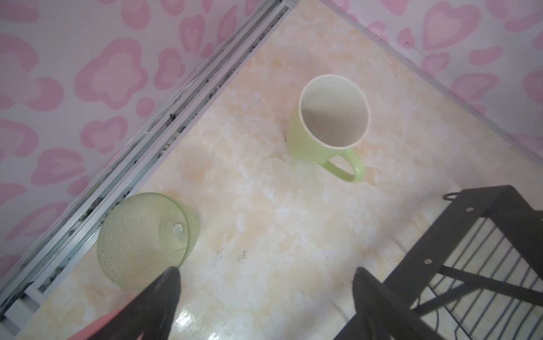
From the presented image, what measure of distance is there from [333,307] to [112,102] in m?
0.400

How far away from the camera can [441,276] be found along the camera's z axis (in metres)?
0.289

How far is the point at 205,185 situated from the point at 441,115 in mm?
432

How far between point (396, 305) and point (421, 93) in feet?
1.357

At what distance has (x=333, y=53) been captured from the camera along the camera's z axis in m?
0.345

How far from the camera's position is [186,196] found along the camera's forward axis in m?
0.272

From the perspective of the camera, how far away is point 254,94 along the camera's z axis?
1.029ft

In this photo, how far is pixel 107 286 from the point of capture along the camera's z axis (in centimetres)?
24.1

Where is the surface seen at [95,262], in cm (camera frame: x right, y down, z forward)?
(-21.7, 11.1, 24.4)

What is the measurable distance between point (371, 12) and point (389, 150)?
25.6cm

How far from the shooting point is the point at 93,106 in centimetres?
23.6

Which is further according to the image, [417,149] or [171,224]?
[417,149]

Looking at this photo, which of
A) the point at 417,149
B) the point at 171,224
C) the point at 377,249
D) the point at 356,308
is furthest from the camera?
the point at 417,149

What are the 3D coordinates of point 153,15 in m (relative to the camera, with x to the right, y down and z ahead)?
(-0.135, -0.176, 0.231)

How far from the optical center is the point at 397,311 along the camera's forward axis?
6.4 cm

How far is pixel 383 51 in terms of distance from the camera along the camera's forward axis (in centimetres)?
35.8

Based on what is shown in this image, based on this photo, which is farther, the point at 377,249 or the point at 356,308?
the point at 377,249
